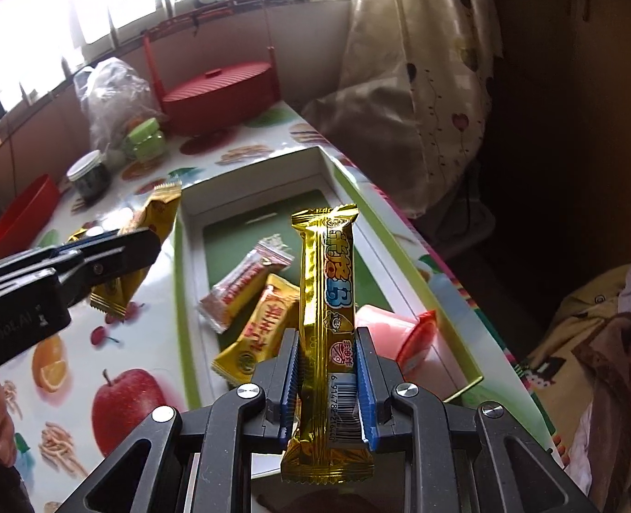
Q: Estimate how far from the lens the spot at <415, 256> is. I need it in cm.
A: Roughly 21.3 cm
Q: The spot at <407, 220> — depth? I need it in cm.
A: Roughly 23.9 cm
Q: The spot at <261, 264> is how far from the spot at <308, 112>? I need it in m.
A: Roughly 0.579 m
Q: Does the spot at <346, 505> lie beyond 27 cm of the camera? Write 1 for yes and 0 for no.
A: 0
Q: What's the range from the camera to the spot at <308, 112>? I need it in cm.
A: Roughly 64.5 cm
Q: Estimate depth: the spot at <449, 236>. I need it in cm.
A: Roughly 63.9 cm
